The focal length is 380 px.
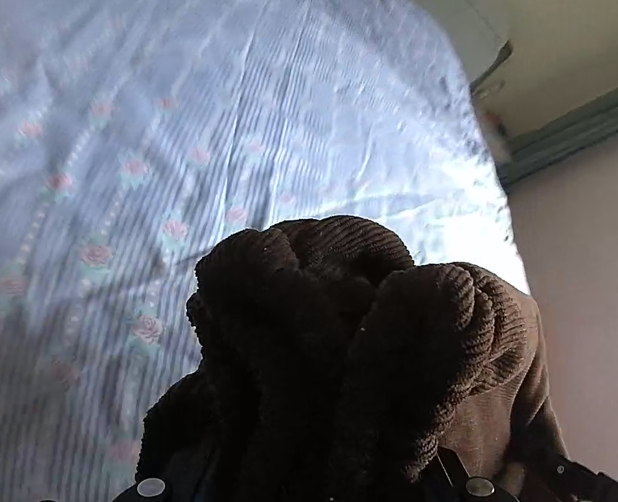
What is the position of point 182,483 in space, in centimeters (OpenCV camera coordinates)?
(-2.9, 5.0, 6.9)

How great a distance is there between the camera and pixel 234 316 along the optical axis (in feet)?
0.31

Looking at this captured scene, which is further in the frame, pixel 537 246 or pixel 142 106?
pixel 537 246

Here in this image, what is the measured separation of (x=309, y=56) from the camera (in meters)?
0.58

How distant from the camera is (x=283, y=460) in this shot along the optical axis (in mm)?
78

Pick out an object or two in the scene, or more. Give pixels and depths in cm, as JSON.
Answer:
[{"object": "pants", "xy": [337, 413], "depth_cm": 7.9}]

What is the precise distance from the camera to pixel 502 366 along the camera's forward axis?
99 millimetres

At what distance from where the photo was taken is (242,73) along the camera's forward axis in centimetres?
44.9

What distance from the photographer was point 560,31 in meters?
1.47

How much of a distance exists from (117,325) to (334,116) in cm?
42.9

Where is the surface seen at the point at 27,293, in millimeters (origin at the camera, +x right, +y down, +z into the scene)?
(-191, 20, 206)

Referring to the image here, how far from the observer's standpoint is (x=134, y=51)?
35.1 cm

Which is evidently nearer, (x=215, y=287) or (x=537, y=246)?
(x=215, y=287)

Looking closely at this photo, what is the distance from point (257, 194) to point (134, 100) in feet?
0.53

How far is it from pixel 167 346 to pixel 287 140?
11.20 inches

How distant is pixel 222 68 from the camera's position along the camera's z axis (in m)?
0.43

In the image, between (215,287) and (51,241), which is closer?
(215,287)

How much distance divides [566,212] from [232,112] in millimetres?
1847
